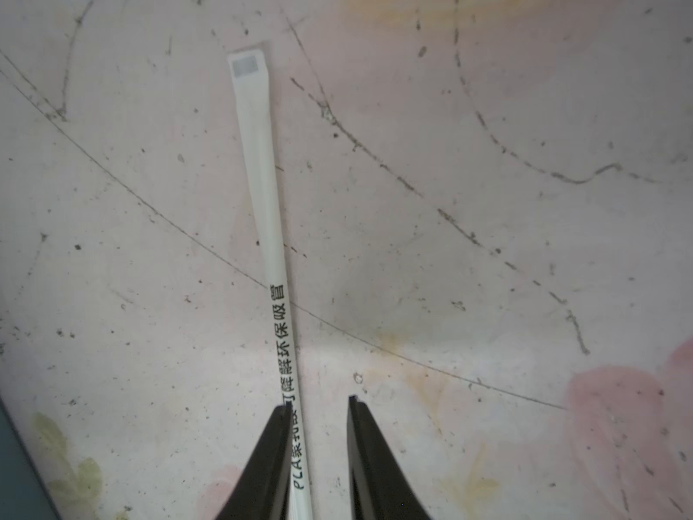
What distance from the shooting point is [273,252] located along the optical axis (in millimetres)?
120

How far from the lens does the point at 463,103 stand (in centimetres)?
11.1

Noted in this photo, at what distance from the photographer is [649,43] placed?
108 mm

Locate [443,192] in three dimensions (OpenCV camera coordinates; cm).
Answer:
(3.6, -2.4, 11.6)

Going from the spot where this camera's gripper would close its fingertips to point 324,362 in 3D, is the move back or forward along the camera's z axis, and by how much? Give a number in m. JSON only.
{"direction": "forward", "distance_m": 0.034}

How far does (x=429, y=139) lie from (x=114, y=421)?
7.44 inches

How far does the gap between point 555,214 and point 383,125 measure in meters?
0.071

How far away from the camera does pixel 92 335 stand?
4.97 inches

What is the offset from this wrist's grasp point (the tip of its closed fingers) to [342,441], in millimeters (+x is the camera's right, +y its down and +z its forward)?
(7, 29, 41)

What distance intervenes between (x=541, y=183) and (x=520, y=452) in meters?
0.107

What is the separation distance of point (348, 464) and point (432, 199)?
0.389 feet

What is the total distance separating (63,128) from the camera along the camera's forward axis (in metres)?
0.110

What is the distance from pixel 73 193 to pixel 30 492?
0.153 metres

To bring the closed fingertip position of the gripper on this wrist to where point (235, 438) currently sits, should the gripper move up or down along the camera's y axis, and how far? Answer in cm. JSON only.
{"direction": "down", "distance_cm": 3.1}

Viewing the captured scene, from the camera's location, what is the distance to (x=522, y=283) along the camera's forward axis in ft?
0.404

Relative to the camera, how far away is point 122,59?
10.6 centimetres

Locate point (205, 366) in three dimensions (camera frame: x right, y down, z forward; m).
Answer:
(-0.066, 0.046, 0.129)

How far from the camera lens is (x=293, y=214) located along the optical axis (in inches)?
4.62

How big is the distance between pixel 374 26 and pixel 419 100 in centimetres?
2.9

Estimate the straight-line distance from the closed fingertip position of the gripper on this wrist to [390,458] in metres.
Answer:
0.030

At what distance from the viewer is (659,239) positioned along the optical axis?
12.0cm

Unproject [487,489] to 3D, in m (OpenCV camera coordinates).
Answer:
(0.062, 0.097, 0.141)

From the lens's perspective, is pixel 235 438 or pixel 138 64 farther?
pixel 235 438

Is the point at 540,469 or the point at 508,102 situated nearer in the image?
the point at 508,102

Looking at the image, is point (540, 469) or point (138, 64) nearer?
point (138, 64)
